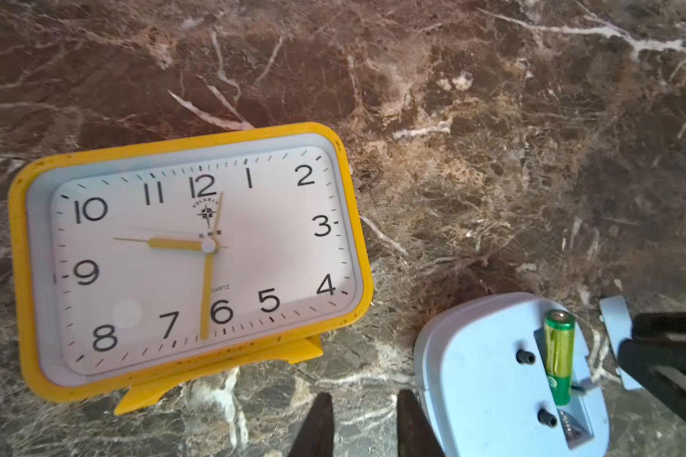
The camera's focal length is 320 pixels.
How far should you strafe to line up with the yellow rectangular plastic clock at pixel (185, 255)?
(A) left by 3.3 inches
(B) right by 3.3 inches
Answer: (A)
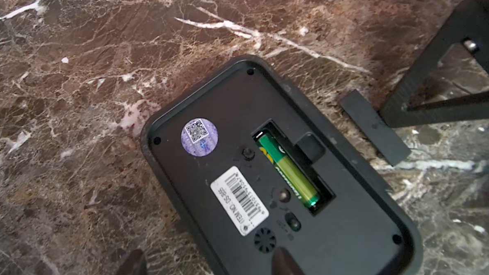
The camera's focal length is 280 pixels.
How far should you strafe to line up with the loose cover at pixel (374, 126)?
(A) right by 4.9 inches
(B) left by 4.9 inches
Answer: (A)
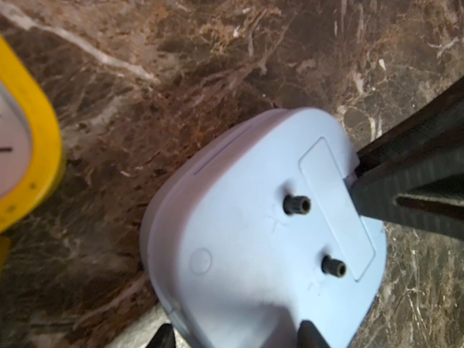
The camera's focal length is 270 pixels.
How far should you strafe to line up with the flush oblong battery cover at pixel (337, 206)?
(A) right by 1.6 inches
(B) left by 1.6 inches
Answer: (A)
